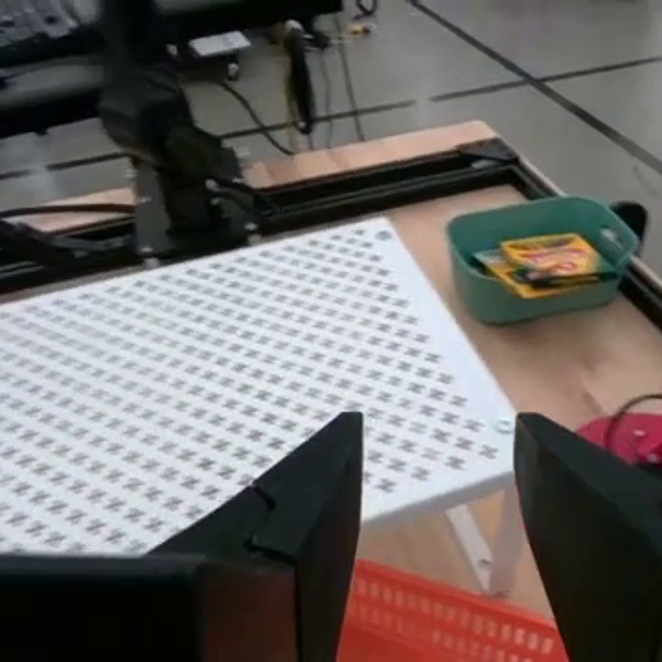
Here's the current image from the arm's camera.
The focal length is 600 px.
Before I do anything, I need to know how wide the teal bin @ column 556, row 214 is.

To fit around the teal bin @ column 556, row 214, the fingers should spread 0.165m.

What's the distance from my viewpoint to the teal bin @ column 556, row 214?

From the lens, the teal bin @ column 556, row 214 is about 0.571m away.

